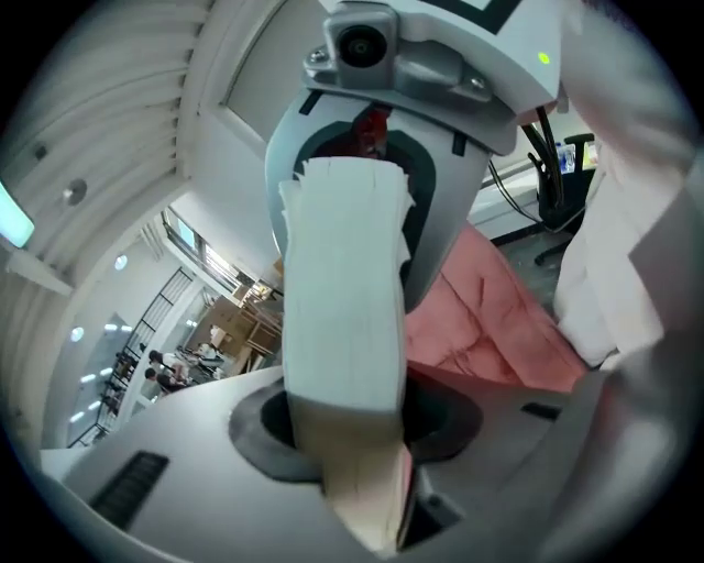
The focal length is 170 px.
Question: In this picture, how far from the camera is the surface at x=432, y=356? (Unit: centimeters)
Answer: approx. 53.0 centimeters

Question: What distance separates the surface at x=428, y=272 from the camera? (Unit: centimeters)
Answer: approx. 6.8 centimeters

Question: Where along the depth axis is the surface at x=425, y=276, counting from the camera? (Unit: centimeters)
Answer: approx. 6.9 centimeters

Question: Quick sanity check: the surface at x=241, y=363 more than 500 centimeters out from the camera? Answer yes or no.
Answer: no

